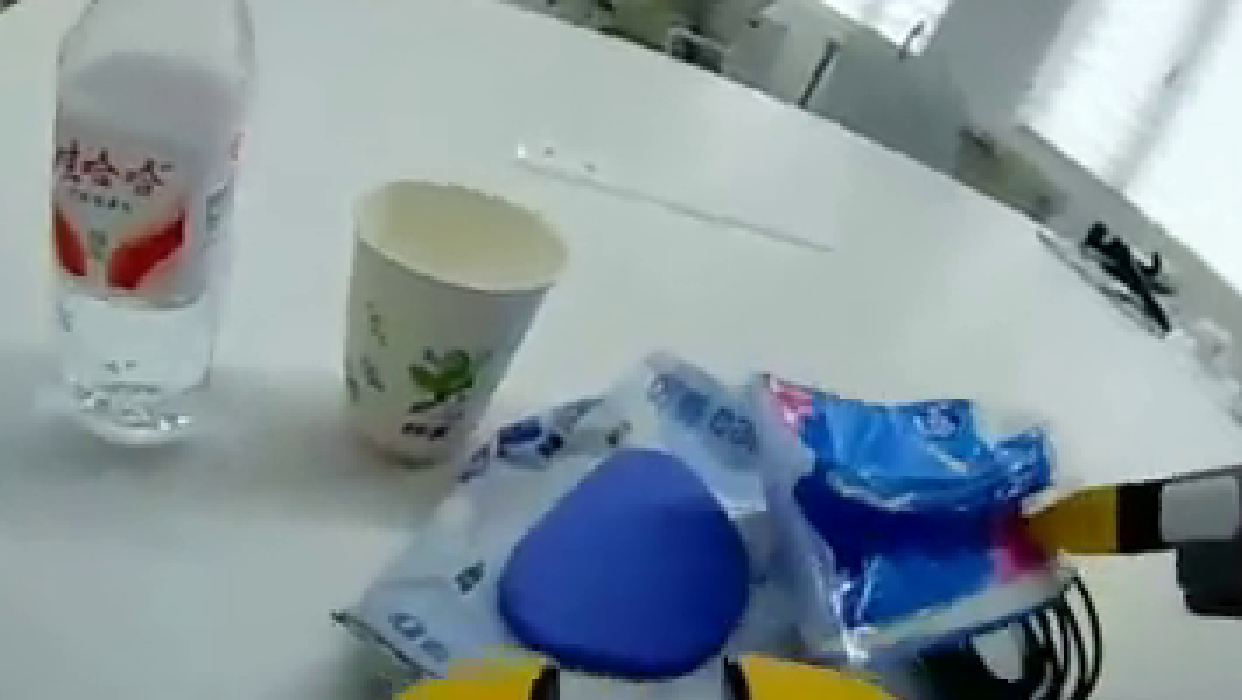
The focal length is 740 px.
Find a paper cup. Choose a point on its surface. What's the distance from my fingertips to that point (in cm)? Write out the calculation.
Where the fingertips would meet: pixel (626, 625), depth ≈ 12.4 cm
Paper cup: pixel (425, 362), depth ≈ 22.6 cm
Forward = object depth - fingertip depth = 22.6 - 12.4 = 10.2 cm
Right of the fingertips ≈ -6.5 cm
Down from the fingertips ≈ -4.3 cm
Straight-line distance = √(forward² + right² + down²) = √(10.2² + (-6.5)² + (-4.3)²) = 12.8 cm
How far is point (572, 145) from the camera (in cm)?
60.3
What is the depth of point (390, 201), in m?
0.24
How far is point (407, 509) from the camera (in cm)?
23.9
